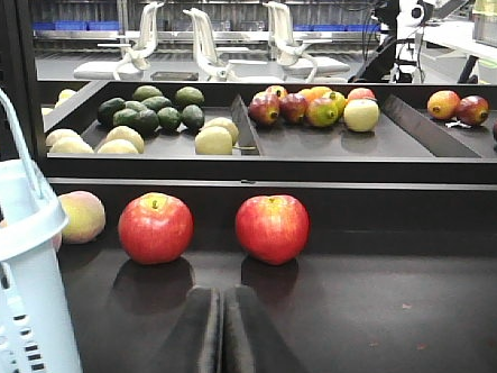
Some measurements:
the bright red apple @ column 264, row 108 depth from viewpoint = 135.3 cm
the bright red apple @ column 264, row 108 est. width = 7.5 cm
